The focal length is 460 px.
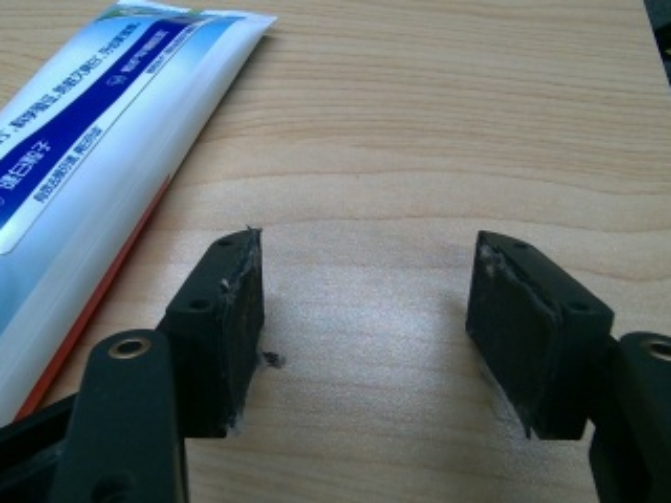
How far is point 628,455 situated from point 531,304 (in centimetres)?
2.4

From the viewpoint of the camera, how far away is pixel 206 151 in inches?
5.32

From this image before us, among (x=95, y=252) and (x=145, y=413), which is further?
(x=95, y=252)

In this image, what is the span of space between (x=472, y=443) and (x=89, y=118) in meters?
0.115

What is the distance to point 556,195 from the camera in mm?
129

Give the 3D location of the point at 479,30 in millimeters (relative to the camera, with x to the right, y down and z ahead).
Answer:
(52, -80, 165)

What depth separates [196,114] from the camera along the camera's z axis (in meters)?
0.126

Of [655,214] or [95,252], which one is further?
[655,214]

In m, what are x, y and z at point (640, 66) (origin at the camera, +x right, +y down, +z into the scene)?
(0.105, -0.064, 0.157)

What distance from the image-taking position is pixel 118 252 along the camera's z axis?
0.348 ft

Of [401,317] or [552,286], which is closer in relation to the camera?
[552,286]

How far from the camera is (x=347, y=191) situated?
0.422 ft

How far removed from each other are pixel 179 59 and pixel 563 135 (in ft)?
0.381

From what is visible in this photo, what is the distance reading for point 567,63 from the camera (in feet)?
0.514

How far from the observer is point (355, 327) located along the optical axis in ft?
0.357

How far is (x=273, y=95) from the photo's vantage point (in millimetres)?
147

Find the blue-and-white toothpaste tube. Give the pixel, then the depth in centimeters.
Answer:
(45, 198), 9.3 centimeters

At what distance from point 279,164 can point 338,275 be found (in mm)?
40
